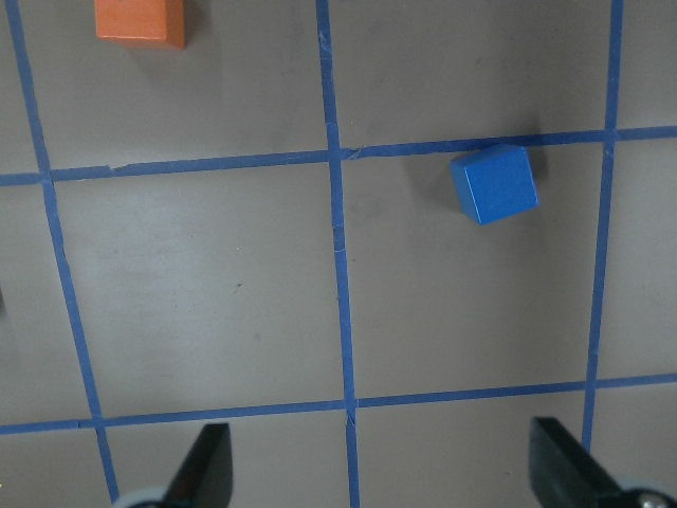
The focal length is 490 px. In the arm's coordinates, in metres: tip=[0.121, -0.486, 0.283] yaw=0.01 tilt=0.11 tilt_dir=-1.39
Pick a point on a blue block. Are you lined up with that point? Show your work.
Blue block: pixel (492, 179)
Where the gripper would land: (349, 257)
Gap right in the picture ≈ 0.110 m
Gap up in the picture ≈ 0.070 m
Picture right, in the arm's axes = (cos(yaw), sin(yaw)) = (cos(0.01), sin(0.01)) = (1.000, 0.010)
Picture up, in the arm's axes = (-sin(yaw), cos(yaw)) = (-0.010, 1.000)
Move = gap right * picture right + gap up * picture up = 0.110 * (1.000, 0.010) + 0.070 * (-0.010, 1.000) = (0.109, 0.071) m
Goal = tip + move = (0.121, -0.486) + (0.109, 0.071) = (0.230, -0.415) m
Distance to move = sqrt(0.109^2 + 0.071^2) = 0.130 m
Lined up (within 0.02 m)? 0.130 >= 0.02, so no
